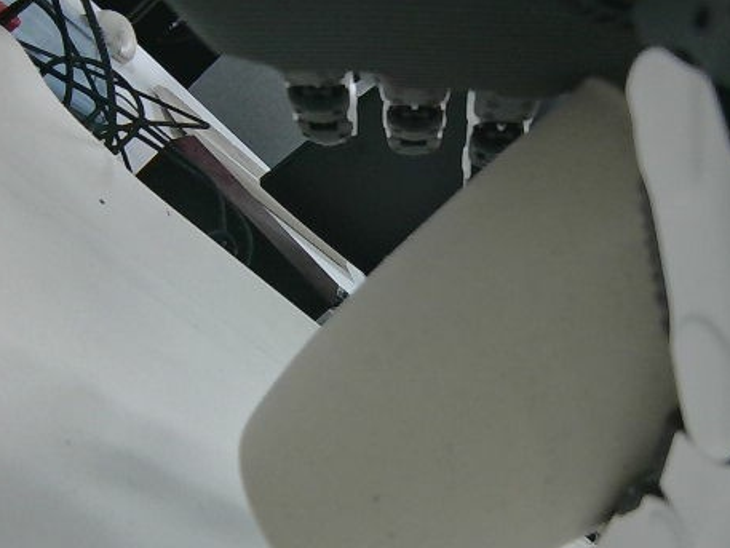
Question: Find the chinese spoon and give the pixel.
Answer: I don't see the chinese spoon anywhere in the frame.

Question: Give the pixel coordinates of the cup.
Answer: (x=465, y=406)

